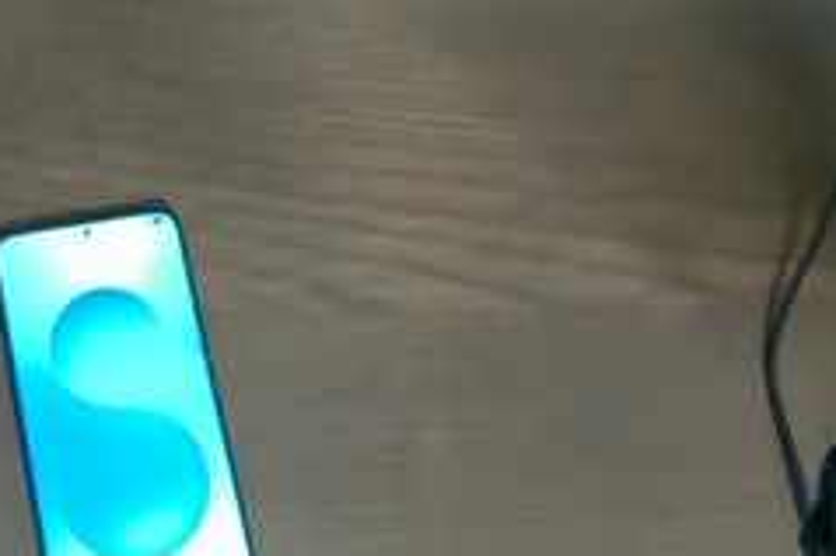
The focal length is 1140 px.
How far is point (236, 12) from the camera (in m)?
0.52
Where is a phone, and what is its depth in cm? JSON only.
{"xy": [110, 372], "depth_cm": 43.2}
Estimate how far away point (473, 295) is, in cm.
50.1
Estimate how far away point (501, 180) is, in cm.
52.8
